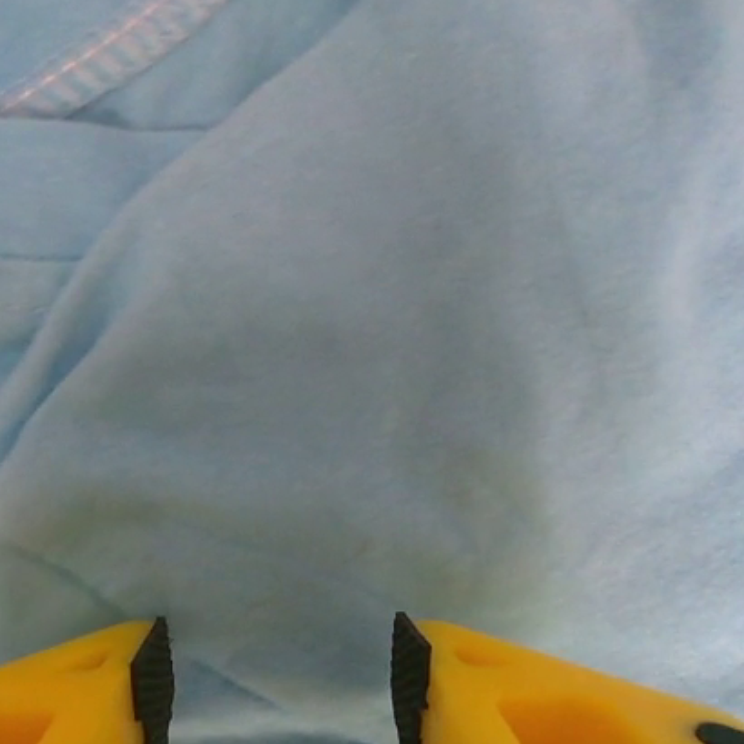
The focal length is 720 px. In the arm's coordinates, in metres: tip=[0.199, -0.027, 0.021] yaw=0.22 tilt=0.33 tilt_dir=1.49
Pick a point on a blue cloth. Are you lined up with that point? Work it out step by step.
Blue cloth: pixel (271, 302)
Spot straight below the gripper: (275, 627)
Gap right in the picture ≈ 0.000 m
Gap up in the picture ≈ 0.046 m
Picture right, in the arm's axes = (cos(yaw), sin(yaw)) = (cos(0.22), sin(0.22)) = (0.976, 0.218)
Picture up, in the arm's axes = (-sin(yaw), cos(yaw)) = (-0.218, 0.976)
Move = gap right × picture right + gap up × picture up = 0.000 × (0.976, 0.218) + 0.046 × (-0.218, 0.976) = (-0.010, 0.045) m
Target = tip + move = (0.199, -0.027) + (-0.010, 0.045) = (0.189, 0.018) m
Distance to move = √((-0.010)² + 0.045²) = 0.046 m
Lined up (within 0.02 m)? 0.046 ≥ 0.02, so no
